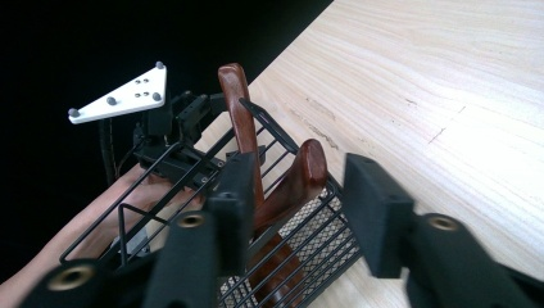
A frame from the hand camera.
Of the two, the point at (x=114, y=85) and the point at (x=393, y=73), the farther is the point at (x=114, y=85).
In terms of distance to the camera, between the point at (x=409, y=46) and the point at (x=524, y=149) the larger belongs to the point at (x=409, y=46).
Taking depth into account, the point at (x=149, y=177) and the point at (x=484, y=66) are 33 centimeters apart.
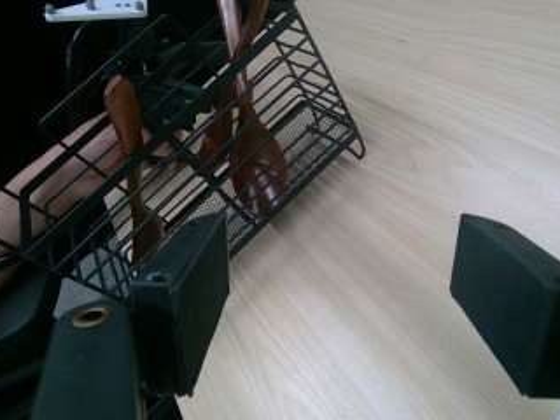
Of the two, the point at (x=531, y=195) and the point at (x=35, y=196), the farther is the point at (x=35, y=196).
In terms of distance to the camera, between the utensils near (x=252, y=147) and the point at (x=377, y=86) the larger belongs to the point at (x=377, y=86).
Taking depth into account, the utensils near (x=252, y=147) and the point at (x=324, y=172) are 7 centimeters apart.
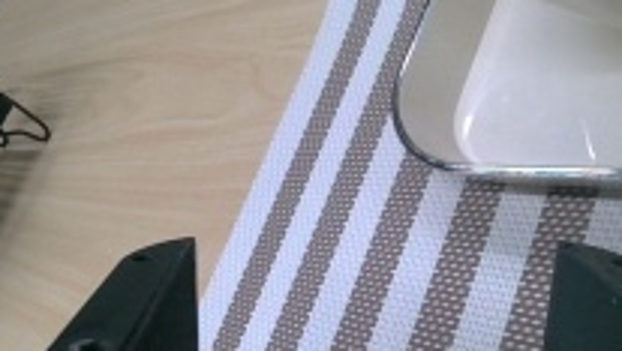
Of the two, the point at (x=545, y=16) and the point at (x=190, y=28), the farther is the point at (x=190, y=28).
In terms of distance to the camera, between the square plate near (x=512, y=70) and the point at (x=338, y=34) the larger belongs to the point at (x=338, y=34).
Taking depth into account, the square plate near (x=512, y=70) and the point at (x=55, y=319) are 20 centimeters apart.
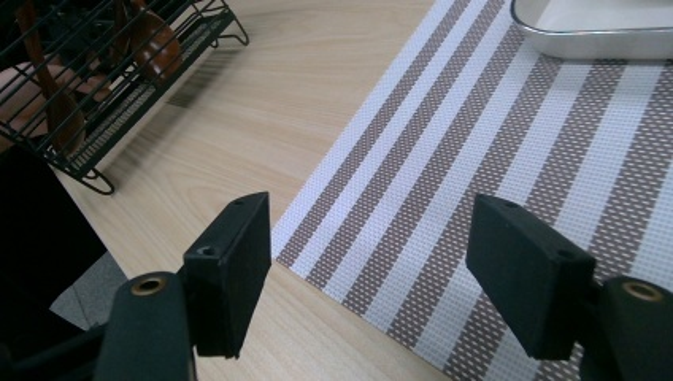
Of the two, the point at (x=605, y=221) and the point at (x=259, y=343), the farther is the point at (x=259, y=343).
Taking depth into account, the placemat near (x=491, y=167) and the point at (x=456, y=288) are 5 centimeters apart.
